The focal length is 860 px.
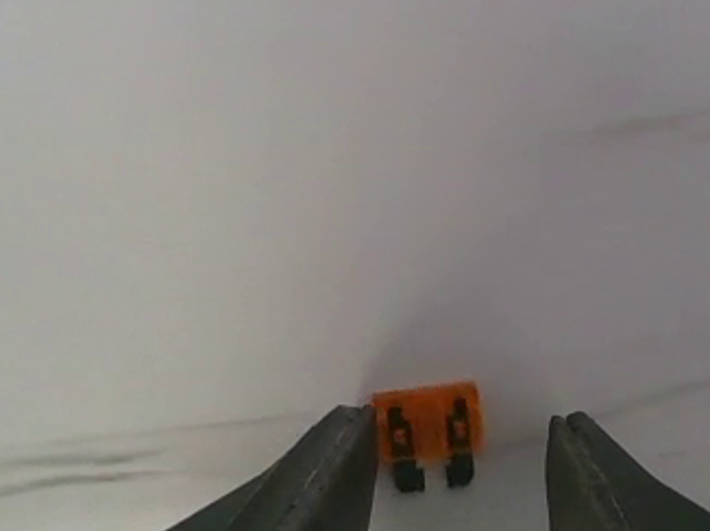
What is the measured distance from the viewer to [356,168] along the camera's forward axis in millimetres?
150

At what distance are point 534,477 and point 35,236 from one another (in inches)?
3.77

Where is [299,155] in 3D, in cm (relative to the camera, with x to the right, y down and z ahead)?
(-0.9, -1.9, 15.1)

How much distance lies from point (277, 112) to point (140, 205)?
0.028 metres

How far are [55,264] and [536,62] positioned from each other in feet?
0.293

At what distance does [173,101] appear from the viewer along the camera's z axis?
15.2 cm

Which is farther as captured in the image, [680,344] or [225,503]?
[680,344]

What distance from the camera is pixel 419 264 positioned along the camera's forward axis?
15.0 centimetres

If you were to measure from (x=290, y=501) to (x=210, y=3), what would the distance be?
0.090 m

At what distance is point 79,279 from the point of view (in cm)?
15.4

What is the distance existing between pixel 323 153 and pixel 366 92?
0.042 ft

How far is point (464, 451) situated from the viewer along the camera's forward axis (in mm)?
149

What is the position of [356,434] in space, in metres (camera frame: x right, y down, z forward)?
(0.000, 0.026, 0.129)

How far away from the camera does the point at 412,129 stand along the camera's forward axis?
0.149 meters

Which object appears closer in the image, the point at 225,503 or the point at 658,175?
the point at 225,503

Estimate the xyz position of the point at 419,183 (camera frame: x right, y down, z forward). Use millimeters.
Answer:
(11, -14, 149)

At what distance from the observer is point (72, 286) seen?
0.154 meters

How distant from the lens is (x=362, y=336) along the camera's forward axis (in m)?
0.151

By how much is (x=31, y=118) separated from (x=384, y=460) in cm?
8.3

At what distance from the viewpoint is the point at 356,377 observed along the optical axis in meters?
0.151
